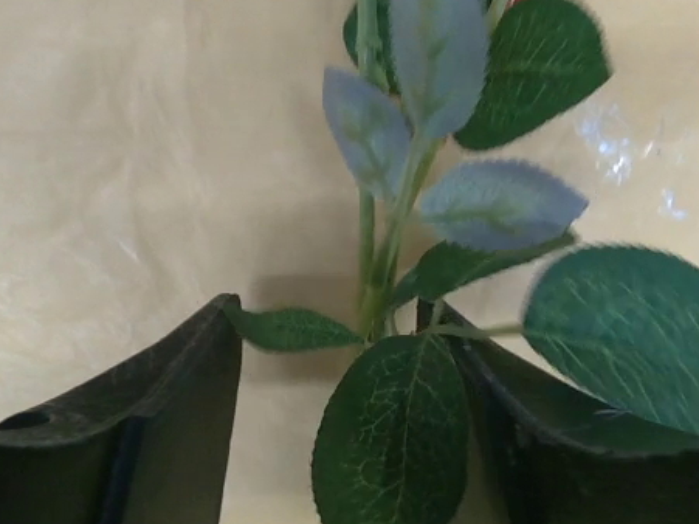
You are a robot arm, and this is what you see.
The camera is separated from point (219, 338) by 12.0 cm.
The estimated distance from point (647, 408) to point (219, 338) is 7.7 cm.
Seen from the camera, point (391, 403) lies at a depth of 10.9 cm.
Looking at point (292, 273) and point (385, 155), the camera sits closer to point (385, 155).
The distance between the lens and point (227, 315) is 12.9 cm.
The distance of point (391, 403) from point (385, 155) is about 5.0 cm.
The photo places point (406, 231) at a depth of 15.2 cm.
